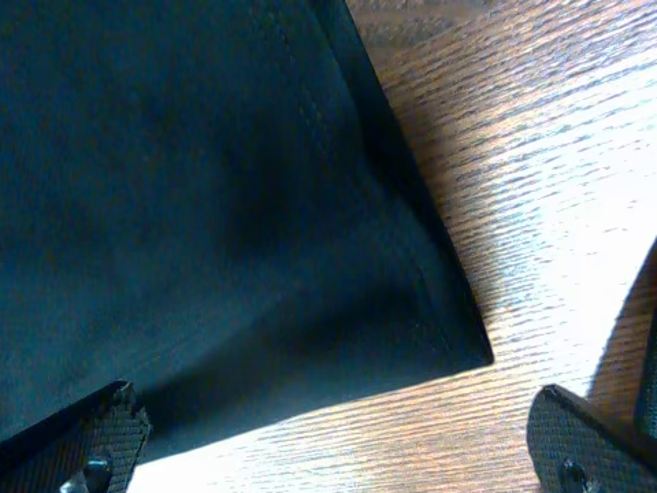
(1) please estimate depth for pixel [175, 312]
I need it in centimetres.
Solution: 12.2 cm
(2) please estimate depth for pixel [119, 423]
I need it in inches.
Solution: 3.4 in
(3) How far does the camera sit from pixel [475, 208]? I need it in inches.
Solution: 3.9 in
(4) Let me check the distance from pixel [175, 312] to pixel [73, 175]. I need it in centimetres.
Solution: 4.3 cm
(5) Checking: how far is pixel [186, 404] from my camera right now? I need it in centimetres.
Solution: 13.8 cm
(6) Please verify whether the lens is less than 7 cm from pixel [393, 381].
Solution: Nope
